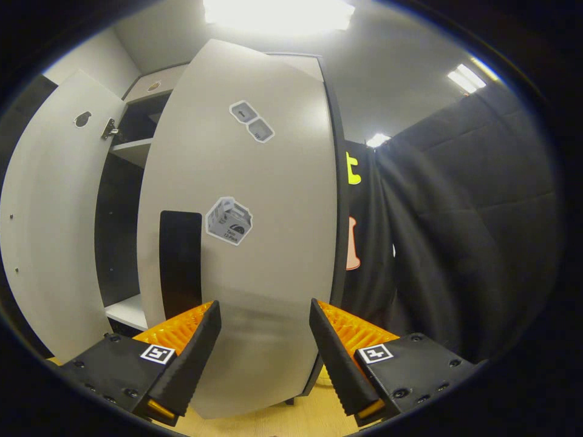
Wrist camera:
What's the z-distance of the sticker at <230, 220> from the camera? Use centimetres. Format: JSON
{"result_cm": 24.0}

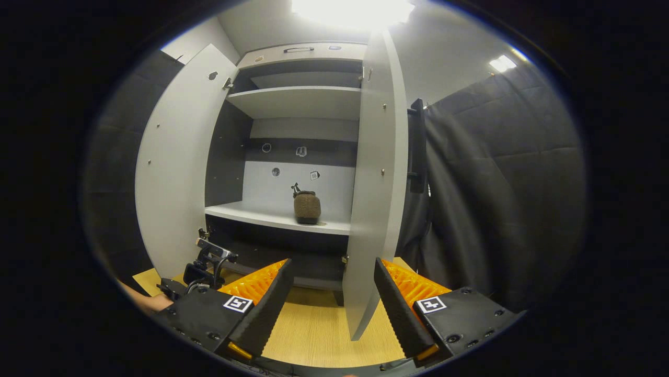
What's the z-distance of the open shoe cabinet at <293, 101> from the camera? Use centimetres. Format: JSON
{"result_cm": 51.8}

